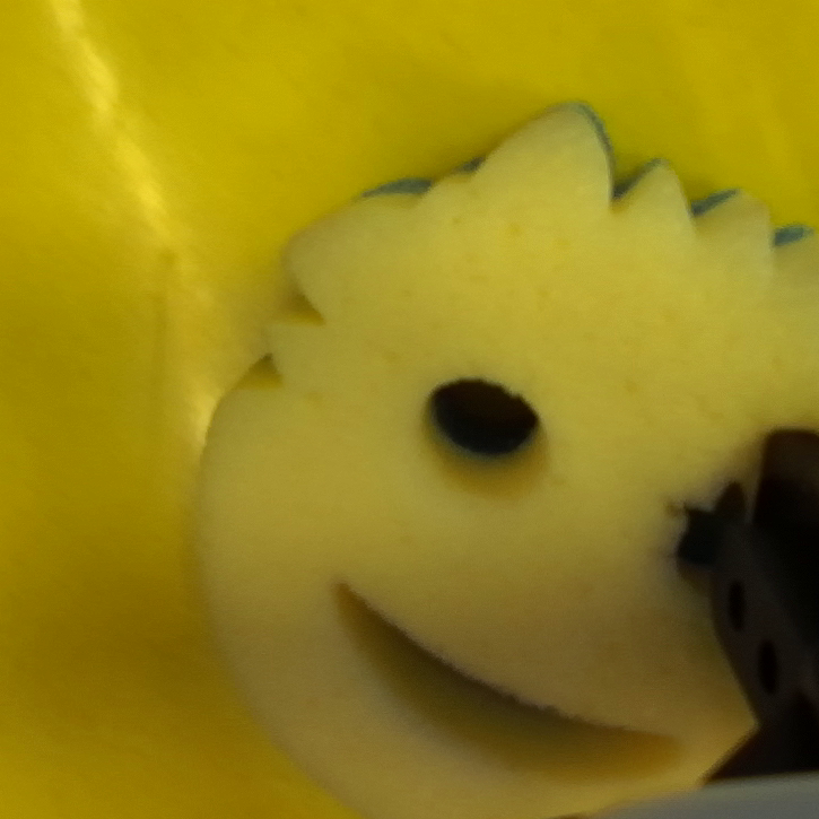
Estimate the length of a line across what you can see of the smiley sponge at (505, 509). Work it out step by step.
True span ≈ 10.0 cm
Opposite edges: (333, 791), (692, 203)
Span in pixels = √((692 − 333)² + (791 − 203)²) = 689 px
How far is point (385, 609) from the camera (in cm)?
17.6
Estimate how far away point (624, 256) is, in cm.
15.0
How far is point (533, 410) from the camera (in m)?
0.165
